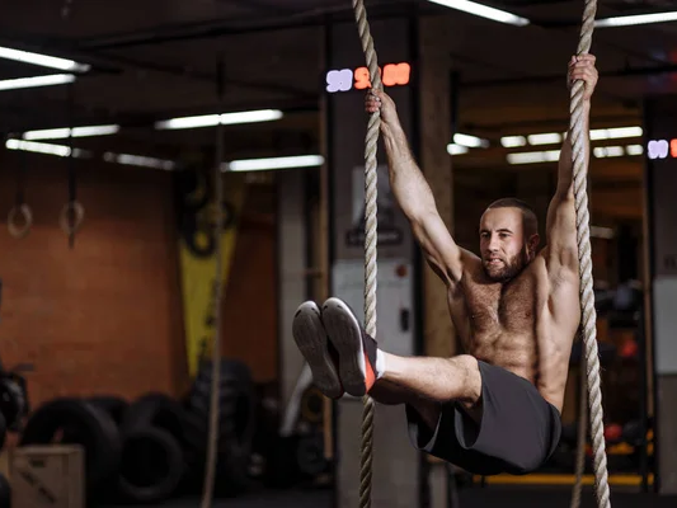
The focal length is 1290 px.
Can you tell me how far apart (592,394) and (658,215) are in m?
6.59

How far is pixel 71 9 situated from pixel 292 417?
5754 mm

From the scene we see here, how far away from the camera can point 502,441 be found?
145 inches

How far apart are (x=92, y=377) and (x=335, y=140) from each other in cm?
679

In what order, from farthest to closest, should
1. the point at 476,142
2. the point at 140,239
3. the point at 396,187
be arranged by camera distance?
the point at 140,239, the point at 476,142, the point at 396,187

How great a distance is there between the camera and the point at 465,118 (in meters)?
11.5

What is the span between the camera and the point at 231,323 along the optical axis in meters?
15.8

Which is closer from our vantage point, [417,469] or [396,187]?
[396,187]

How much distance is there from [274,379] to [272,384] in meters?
0.95

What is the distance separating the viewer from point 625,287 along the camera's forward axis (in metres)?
10.9

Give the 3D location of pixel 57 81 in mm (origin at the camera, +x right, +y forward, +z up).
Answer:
(-1940, 8875, 1189)

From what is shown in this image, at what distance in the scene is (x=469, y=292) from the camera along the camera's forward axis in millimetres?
3923

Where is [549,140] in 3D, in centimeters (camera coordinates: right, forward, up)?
(202, 1239, 109)

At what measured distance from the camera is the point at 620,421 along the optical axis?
1469cm

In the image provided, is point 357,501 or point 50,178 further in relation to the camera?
point 50,178

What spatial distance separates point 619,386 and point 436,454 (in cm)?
1148

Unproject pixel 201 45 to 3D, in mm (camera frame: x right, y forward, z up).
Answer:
(-936, 8778, 1426)

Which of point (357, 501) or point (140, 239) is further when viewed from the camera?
point (140, 239)

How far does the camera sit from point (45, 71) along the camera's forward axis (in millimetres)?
8360

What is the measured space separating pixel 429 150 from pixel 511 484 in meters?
5.74

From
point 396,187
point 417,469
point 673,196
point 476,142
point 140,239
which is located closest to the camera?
point 396,187

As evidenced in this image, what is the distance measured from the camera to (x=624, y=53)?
29.1ft

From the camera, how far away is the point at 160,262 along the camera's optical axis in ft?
48.4
